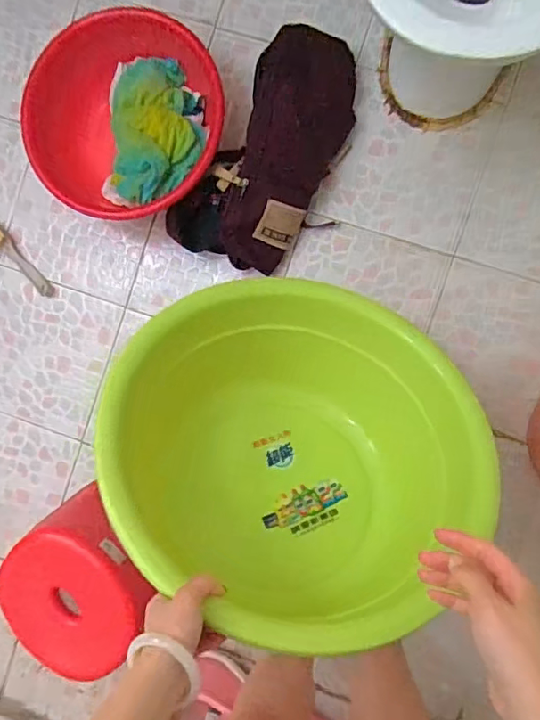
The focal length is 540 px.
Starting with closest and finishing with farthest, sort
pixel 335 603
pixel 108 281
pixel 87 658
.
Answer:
pixel 335 603
pixel 87 658
pixel 108 281

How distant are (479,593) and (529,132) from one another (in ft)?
2.866

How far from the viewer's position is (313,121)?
37.84 inches

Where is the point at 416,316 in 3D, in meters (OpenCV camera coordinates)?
(0.283, -0.084, 1.041)

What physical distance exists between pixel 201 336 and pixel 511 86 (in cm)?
73.3

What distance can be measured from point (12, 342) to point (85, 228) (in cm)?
29.2

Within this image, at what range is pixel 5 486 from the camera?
114.6 cm

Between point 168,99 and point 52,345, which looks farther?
point 52,345

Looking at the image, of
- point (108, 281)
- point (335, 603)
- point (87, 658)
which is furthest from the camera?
point (108, 281)

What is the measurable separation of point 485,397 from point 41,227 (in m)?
0.952

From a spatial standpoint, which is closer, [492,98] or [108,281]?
[492,98]

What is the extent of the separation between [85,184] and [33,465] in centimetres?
59.4

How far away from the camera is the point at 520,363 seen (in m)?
1.001

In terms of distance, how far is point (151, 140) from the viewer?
0.981 metres

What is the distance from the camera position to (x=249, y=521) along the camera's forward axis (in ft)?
2.553

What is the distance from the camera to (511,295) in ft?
3.253

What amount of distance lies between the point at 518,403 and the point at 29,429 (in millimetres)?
988

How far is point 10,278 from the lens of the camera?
1134 millimetres

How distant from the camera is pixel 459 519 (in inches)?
27.61

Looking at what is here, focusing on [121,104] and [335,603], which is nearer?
[335,603]

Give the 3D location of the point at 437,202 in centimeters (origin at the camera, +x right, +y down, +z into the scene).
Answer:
(31.5, -29.5, 101.0)

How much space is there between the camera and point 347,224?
104.3cm

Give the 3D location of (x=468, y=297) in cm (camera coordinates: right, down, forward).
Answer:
(37.8, -12.0, 102.5)
